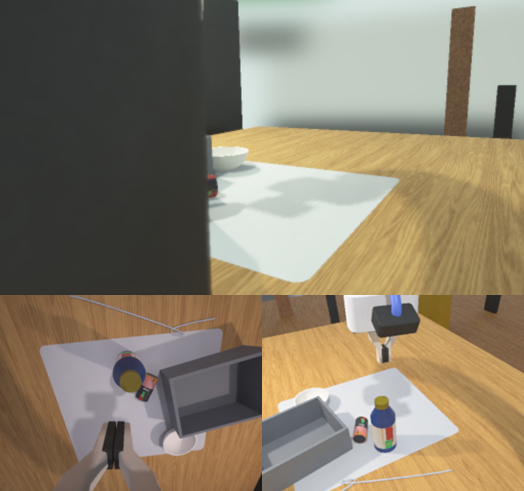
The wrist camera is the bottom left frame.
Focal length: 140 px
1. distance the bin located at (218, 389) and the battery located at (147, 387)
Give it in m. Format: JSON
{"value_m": 0.192}
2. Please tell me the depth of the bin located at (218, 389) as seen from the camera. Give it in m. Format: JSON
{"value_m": 0.344}
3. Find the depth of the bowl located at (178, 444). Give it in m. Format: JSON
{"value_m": 0.404}
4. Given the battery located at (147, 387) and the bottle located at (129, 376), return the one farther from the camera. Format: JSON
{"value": "battery"}
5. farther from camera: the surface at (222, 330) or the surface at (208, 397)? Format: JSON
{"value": "surface at (208, 397)"}
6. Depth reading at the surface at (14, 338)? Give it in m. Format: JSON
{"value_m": 0.275}
